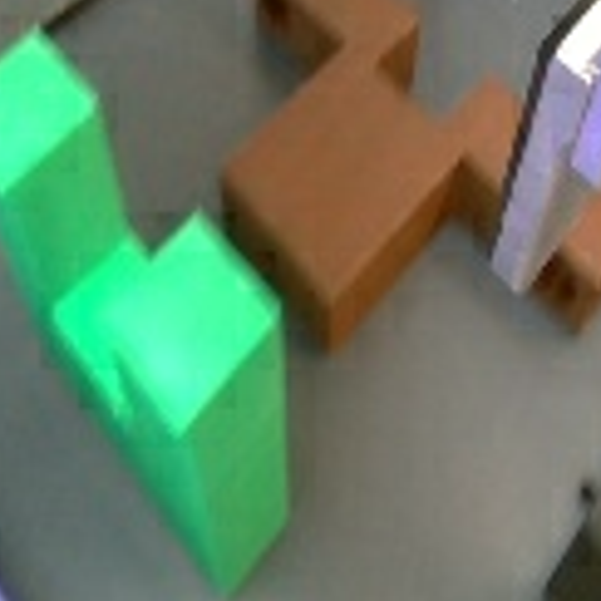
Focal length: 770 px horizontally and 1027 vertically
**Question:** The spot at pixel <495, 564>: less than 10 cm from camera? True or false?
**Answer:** false

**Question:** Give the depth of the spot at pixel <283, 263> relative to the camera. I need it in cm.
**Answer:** around 27.6 cm

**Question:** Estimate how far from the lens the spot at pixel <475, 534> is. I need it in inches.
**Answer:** around 10.2 in

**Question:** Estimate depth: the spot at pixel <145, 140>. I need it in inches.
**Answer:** around 12.9 in

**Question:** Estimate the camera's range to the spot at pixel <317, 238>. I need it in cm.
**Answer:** around 27.0 cm

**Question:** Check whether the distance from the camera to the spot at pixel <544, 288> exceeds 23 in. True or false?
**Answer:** false

